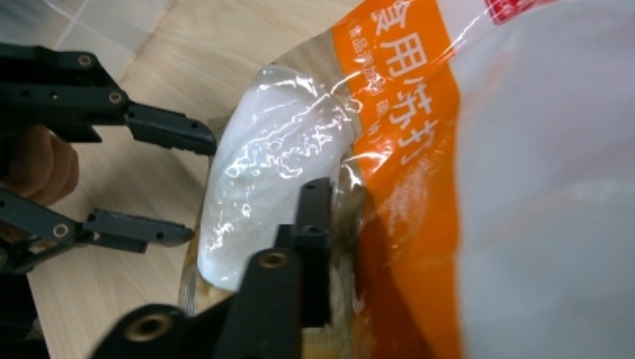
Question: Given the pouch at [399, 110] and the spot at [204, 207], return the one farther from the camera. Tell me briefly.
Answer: The spot at [204, 207], by depth.

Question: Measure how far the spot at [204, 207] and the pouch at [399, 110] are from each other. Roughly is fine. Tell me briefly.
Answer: ~8 cm

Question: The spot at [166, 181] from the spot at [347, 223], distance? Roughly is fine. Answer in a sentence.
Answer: My estimate is 17 cm.

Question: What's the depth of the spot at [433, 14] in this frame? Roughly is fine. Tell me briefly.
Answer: 11 cm or so.

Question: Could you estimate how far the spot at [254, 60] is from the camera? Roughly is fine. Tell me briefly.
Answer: 21 cm or so.

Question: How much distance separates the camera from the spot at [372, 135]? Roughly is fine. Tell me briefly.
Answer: Around 10 cm.

